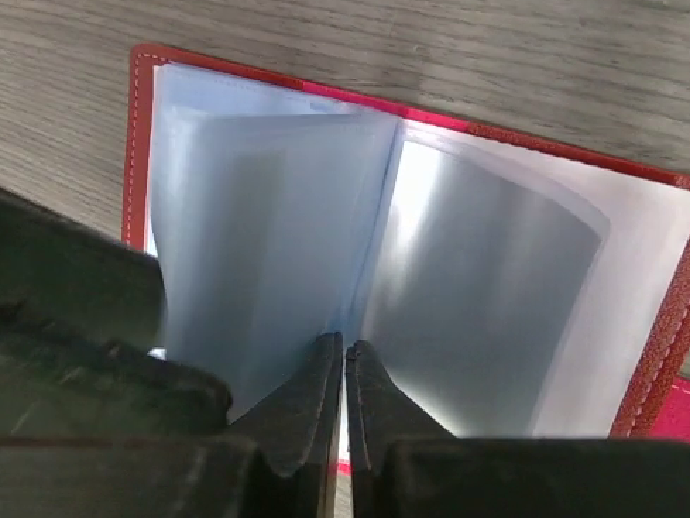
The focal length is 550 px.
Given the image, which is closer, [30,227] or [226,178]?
[30,227]

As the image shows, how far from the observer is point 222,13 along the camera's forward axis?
0.498 feet

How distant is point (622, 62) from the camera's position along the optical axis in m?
0.111

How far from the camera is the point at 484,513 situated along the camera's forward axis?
31 mm

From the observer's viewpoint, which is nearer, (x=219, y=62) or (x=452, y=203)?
(x=452, y=203)

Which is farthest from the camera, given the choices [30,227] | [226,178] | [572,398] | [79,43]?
[79,43]

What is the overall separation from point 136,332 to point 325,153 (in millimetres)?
61

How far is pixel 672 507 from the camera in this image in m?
0.031

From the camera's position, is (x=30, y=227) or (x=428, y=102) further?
(x=428, y=102)

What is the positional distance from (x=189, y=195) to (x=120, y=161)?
4.2cm

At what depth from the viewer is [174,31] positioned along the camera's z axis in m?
0.160

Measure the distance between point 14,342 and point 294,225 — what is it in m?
0.080

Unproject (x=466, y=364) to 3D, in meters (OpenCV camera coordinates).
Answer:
(0.030, 0.026, 0.136)

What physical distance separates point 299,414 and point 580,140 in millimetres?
81

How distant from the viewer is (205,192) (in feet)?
0.494

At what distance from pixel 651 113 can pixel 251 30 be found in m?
0.099

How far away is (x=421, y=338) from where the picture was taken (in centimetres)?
14.0

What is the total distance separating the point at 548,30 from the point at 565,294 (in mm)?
57

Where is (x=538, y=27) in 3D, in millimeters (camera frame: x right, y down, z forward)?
(41, -49, 117)

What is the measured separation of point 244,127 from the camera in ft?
0.484

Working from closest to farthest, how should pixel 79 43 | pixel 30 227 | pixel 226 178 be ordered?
1. pixel 30 227
2. pixel 226 178
3. pixel 79 43

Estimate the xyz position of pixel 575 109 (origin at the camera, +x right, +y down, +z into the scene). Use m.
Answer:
(0.049, -0.031, 0.117)

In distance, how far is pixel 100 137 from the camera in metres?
0.181
